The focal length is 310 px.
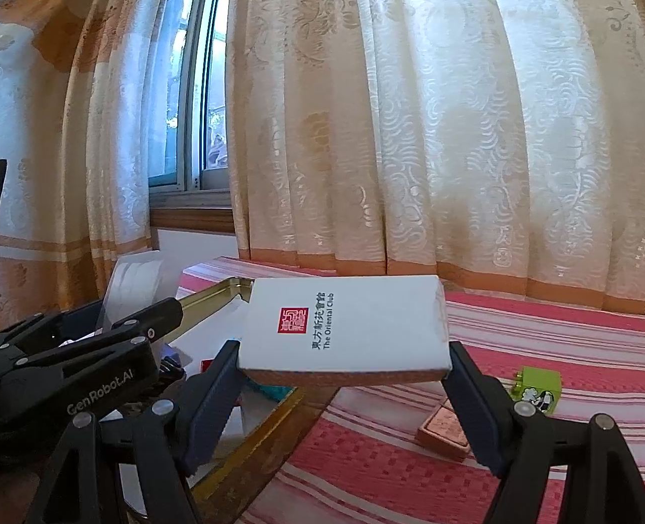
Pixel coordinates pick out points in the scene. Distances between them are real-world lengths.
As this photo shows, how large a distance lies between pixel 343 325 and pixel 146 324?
0.337 ft

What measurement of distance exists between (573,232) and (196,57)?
3.564 feet

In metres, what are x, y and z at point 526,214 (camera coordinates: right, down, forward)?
(0.305, -0.072, 0.384)

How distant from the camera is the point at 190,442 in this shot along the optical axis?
0.210ft

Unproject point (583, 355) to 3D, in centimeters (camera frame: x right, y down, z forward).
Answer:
(30.8, 11.3, 25.4)

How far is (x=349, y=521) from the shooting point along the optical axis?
132 millimetres

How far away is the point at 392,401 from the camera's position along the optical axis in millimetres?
240

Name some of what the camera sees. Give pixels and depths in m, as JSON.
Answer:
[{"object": "white card box", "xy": [345, 326], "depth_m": 0.108}, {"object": "copper-coloured flat box", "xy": [442, 429], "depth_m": 0.184}, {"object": "small green cube", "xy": [537, 388], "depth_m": 0.189}]

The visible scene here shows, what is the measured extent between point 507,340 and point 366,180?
326 millimetres

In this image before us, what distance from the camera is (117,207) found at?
75.7cm

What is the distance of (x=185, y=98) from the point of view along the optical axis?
807 mm

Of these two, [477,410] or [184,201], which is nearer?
[477,410]

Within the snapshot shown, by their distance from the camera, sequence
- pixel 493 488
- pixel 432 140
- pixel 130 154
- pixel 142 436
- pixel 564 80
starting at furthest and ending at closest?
pixel 130 154
pixel 432 140
pixel 564 80
pixel 493 488
pixel 142 436

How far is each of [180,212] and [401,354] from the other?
873mm

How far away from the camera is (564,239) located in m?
0.366

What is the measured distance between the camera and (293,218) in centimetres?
57.9

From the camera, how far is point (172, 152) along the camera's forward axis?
889 millimetres

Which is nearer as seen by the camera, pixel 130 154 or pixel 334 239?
pixel 334 239
